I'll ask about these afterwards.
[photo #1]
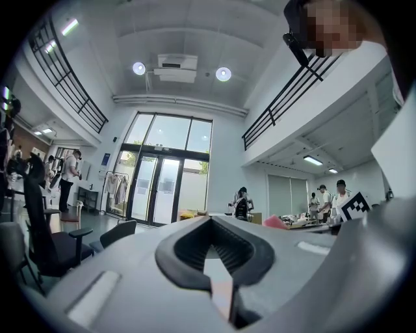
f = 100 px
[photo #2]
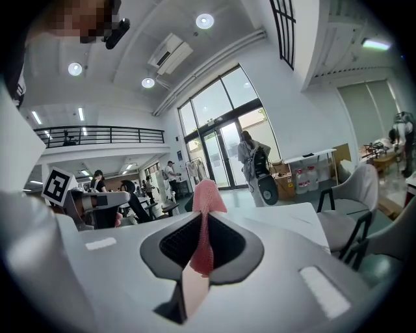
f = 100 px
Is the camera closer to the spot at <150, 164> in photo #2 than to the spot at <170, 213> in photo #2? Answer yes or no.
no
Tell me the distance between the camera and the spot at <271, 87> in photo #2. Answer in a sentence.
Seen from the camera, the spot at <271, 87> in photo #2 lies at a depth of 1.98m.
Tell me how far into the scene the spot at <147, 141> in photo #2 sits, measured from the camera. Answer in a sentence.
The range from the camera to the spot at <147, 141> in photo #2 is 4.07m.
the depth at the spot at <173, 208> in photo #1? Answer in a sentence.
The range from the camera to the spot at <173, 208> in photo #1 is 2.73m.
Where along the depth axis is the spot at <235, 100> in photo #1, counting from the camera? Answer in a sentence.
The depth of the spot at <235, 100> in photo #1 is 3.84m.
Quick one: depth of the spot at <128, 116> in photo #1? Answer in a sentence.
The depth at the spot at <128, 116> in photo #1 is 3.00m.
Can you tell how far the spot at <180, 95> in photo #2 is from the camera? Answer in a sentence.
Along the camera's viewing axis, the spot at <180, 95> in photo #2 is 3.82m out.
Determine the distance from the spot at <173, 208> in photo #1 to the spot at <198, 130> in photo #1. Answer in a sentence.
The estimated distance from the spot at <198, 130> in photo #1 to the spot at <173, 208> in photo #1 is 2.92m.
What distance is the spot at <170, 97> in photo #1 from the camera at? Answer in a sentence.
The depth of the spot at <170, 97> in photo #1 is 3.11m.
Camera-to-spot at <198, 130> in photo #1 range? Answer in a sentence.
In camera coordinates, the spot at <198, 130> in photo #1 has a depth of 3.68m.
